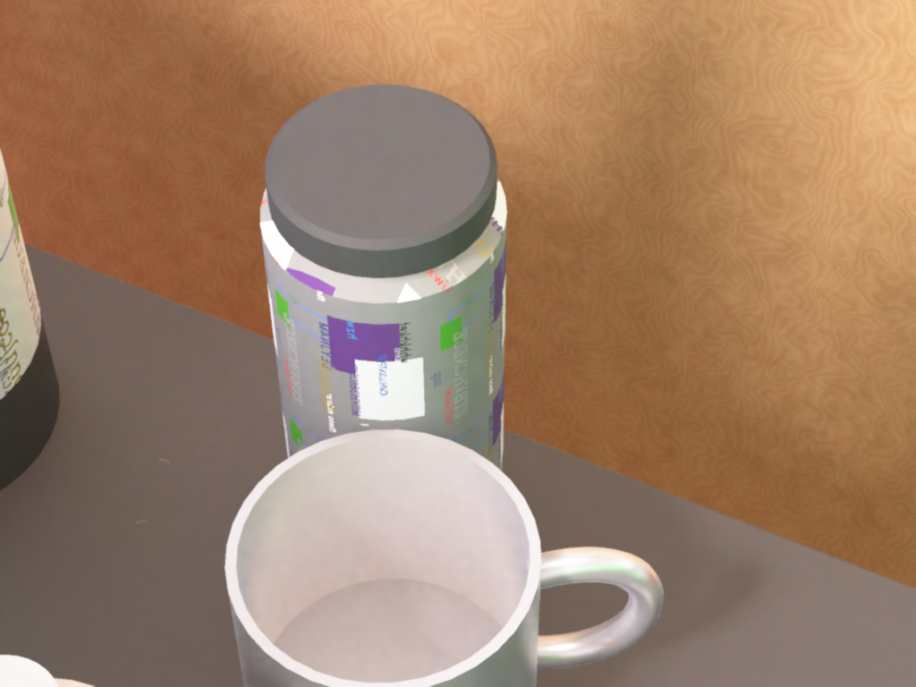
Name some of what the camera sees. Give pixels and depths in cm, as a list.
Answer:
- mug (409,572): 64.7 cm

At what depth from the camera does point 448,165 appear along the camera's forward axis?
559 millimetres

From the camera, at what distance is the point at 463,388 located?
59.6 centimetres

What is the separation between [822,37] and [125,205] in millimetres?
539

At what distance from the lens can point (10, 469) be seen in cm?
67.6

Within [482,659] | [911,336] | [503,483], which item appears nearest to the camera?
[482,659]

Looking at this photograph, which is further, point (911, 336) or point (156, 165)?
point (156, 165)

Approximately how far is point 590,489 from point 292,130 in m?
0.176

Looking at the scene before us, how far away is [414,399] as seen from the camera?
0.588 metres

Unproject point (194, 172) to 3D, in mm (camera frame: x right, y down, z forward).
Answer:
(-164, -106, 1285)

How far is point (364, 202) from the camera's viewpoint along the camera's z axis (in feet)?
1.807

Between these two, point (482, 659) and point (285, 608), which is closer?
point (482, 659)

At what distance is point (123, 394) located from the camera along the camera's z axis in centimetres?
70.3

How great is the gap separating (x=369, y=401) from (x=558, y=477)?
0.369 ft

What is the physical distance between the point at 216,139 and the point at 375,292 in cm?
71.6

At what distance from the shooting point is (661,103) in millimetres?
1057

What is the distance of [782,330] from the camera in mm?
1139

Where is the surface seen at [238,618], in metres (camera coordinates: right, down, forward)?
(-0.059, 0.074, 0.556)
